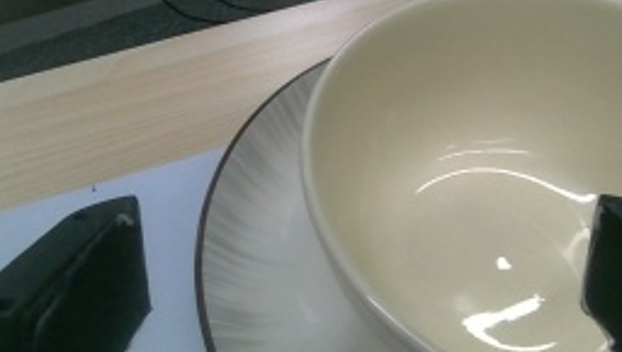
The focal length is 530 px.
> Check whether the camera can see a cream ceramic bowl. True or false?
true
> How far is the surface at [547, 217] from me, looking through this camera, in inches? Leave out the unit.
7.3
